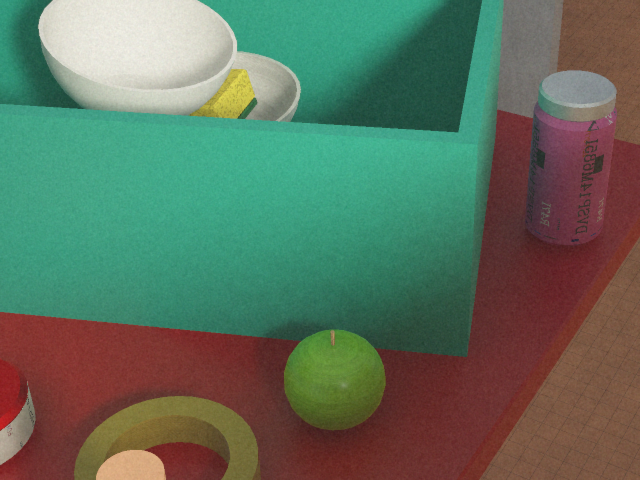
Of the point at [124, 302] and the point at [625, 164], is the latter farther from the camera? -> Yes
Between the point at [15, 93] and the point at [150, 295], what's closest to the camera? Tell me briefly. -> The point at [150, 295].
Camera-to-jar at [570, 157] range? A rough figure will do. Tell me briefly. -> The depth is 0.82 m.
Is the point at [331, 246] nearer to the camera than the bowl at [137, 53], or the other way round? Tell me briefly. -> The point at [331, 246] sits closer.
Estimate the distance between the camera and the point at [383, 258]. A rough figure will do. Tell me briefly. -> 0.74 m, roughly.
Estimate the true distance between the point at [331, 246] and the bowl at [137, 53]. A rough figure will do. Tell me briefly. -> Looks like 0.26 m.
